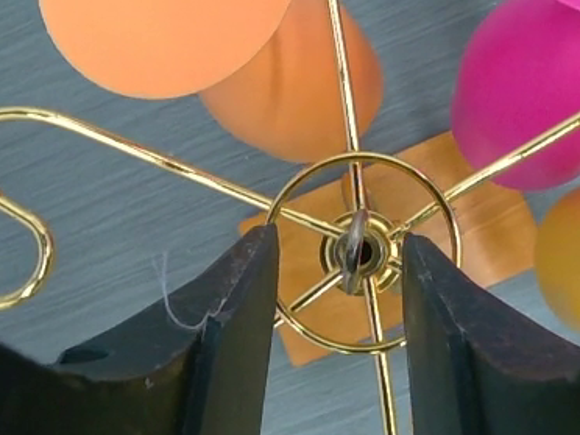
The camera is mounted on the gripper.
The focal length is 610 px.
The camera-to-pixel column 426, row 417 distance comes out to 10.3 cm.
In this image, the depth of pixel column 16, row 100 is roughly 56.0 cm.
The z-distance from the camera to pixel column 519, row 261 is 44.6 cm.
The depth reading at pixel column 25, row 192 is 55.4 cm.
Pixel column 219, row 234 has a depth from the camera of 51.6 cm.
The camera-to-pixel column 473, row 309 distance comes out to 9.3 cm.
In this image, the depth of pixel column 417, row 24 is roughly 48.9 cm.
